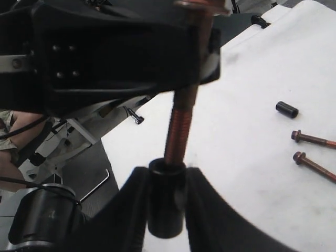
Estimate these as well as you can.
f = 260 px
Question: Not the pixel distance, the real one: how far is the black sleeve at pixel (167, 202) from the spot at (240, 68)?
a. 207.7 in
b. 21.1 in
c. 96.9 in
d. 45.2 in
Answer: b. 21.1 in

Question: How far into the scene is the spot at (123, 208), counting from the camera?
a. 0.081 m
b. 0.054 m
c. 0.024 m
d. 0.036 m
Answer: a. 0.081 m

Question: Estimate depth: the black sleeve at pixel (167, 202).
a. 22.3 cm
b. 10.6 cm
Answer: b. 10.6 cm

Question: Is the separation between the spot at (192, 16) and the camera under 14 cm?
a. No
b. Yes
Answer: b. Yes

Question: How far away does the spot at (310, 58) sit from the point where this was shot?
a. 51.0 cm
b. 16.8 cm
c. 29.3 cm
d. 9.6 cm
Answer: a. 51.0 cm

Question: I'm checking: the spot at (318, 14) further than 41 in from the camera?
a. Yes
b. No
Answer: b. No

